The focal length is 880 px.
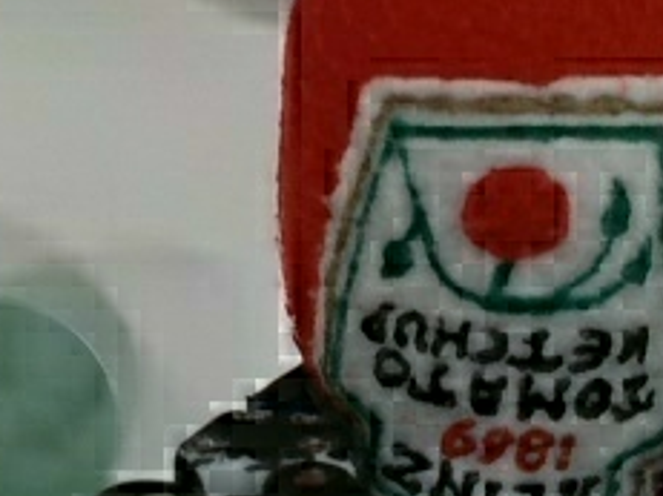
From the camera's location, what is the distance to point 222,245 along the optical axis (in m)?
0.426

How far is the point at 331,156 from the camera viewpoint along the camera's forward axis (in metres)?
0.175

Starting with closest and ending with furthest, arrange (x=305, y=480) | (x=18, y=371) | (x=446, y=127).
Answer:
(x=305, y=480), (x=446, y=127), (x=18, y=371)

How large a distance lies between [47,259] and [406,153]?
296mm

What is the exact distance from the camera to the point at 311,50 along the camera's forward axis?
0.174 metres

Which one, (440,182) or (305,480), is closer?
(305,480)

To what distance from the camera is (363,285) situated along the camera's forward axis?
6.97 inches

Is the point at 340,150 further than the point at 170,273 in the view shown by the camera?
No

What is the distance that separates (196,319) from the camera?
425 millimetres

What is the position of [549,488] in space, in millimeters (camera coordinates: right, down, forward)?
(44, 49, 182)

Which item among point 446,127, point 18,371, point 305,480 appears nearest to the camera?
point 305,480

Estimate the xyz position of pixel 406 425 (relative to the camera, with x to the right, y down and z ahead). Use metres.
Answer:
(0.015, 0.036, 0.180)

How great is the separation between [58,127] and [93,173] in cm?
2.8

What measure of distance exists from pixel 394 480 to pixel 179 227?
0.265 metres

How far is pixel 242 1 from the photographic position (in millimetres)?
432

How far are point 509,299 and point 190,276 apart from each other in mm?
270

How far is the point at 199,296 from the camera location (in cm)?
42.5

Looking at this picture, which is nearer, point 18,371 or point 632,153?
point 632,153

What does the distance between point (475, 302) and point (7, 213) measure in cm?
31.2

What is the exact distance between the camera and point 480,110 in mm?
171

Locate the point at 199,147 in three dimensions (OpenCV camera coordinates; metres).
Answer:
(-0.064, -0.049, 0.427)

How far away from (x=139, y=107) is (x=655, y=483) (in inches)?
12.23

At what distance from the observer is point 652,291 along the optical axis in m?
0.177
